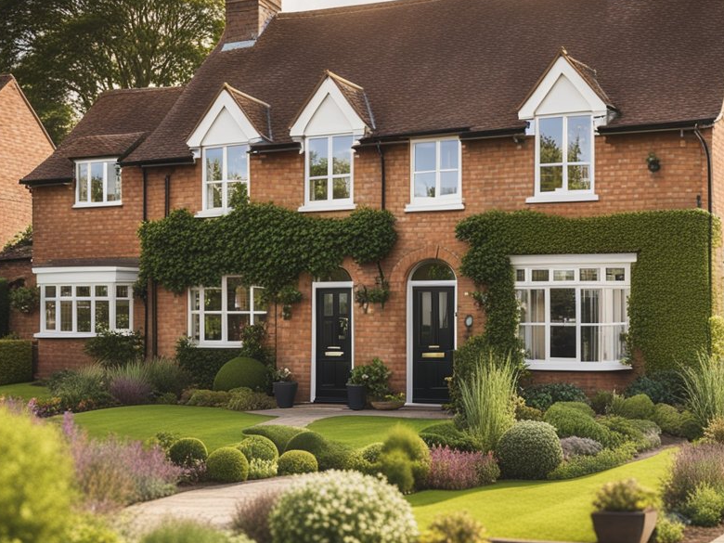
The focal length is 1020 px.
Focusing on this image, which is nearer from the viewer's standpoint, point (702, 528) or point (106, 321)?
point (702, 528)

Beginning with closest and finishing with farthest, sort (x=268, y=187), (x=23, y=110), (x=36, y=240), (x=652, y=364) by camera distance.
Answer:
1. (x=652, y=364)
2. (x=268, y=187)
3. (x=36, y=240)
4. (x=23, y=110)

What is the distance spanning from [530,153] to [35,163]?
24.8 metres

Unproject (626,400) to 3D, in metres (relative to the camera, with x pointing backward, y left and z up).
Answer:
(-17.85, -4.69, -2.30)

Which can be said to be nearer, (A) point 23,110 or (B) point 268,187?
(B) point 268,187

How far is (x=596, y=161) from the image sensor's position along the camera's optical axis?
20.2 m

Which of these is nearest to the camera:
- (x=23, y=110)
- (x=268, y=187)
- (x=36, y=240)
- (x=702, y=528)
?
(x=702, y=528)

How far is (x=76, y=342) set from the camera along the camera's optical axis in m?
26.6

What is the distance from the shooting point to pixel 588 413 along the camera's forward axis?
1624 centimetres

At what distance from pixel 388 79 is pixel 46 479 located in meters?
18.8

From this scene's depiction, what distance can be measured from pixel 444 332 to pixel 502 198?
3.12m

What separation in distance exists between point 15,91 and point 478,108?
74.3 ft

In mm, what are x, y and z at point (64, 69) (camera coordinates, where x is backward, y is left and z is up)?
(-43483, 12191, 8349)

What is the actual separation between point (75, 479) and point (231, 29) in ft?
69.0

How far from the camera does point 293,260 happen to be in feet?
75.4

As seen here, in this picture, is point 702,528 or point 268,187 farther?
point 268,187

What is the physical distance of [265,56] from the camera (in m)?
27.0

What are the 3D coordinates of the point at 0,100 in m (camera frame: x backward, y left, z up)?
(-37.92, 12.84, 6.11)

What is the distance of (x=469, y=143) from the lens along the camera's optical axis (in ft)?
70.6

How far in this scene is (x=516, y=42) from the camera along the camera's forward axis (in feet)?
76.3

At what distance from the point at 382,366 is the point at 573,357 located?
4132mm

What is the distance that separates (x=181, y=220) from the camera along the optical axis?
24728mm

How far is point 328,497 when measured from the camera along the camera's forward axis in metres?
7.95
